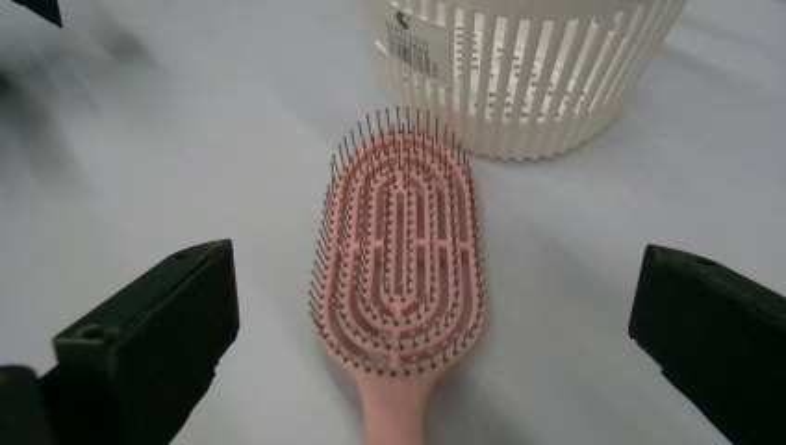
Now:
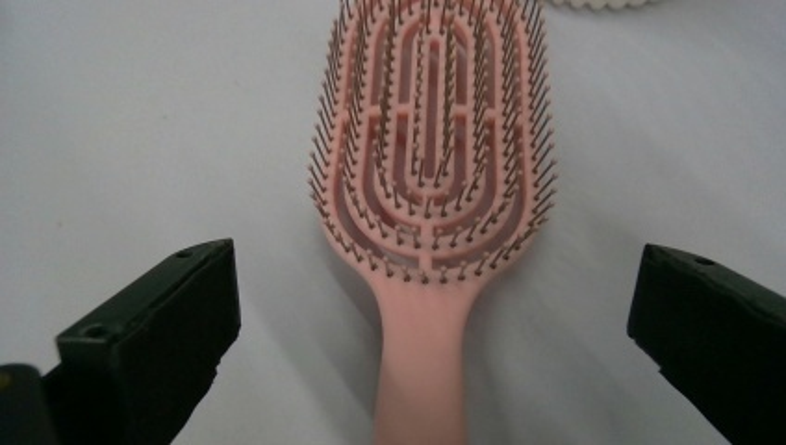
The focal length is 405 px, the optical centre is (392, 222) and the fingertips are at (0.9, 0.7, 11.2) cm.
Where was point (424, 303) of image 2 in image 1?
[393, 391]
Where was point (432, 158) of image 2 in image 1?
[400, 279]
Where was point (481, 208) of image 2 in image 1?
[436, 316]
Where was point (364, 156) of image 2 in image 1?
[350, 281]
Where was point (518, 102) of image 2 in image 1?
[463, 234]
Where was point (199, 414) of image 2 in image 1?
out of view
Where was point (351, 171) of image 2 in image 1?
[340, 292]
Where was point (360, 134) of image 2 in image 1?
[347, 264]
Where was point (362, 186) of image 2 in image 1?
[349, 303]
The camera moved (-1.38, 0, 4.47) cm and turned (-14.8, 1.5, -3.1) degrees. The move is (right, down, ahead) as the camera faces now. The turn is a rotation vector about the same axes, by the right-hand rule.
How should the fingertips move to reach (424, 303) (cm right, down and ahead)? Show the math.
Same point in image 1: (393, 391)
Lens distortion: small
With the camera's turn undone = (393, 391) rotated by (14.8, -1.5, 3.1) degrees = (377, 277)
Disparity in x = 377 - 424 = -47 px
Pixels from centre = 377 - 392 = -15 px
Depth = (focal length × move right - pixels from centre × move ahead) / disparity = (405 × (-1.38) - (-15) × 4.47) / (-47) = (-558.9 - (-67.05)) / (-47) = -491.85 / (-47) = 10.5 cm
Right of the camera = (x - centre x) × depth / focal length = (424 - 392) × 10.5 / 405 = 0.8 cm
Down from the camera = (y - centre y) × depth / focal length = (303 - 222) × 10.5 / 405 = 2.1 cm
Offset = (right, down, depth) - fingertips = (0.8, 2.1, 10.5) - (0.9, 0.7, 11.2) = (-0.1, 1.4, -0.7) cm
If I closed now, would that point be between the fingertips? maybe
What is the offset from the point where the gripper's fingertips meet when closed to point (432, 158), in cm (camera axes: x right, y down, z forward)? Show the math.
Same point in image 1: (400, 279)
Lens distortion: small
With the camera's turn undone = (400, 279) rotated by (14.8, -1.5, 3.1) degrees = (389, 174)
Disparity in x = 389 - 432 = -43 px
Pixels from centre = 389 - 392 = -3 px
Depth = (focal length × move right - pixels from centre × move ahead) / disparity = (405 × (-1.38) - (-3) × 4.47) / (-43) = (-558.9 - (-13.41)) / (-43) = -545.49 / (-43) = 12.7 cm
Right of the camera = (x - centre x) × depth / focal length = (432 - 392) × 12.7 / 405 = 1.3 cm
Down from the camera = (y - centre y) × depth / focal length = (158 - 222) × 12.7 / 405 = -2.0 cm
Offset = (right, down, depth) - fingertips = (1.3, -2.0, 12.7) - (0.9, 0.7, 11.2) = (0.4, -2.7, 1.5) cm
If I closed now, would that point be between the fingertips? no
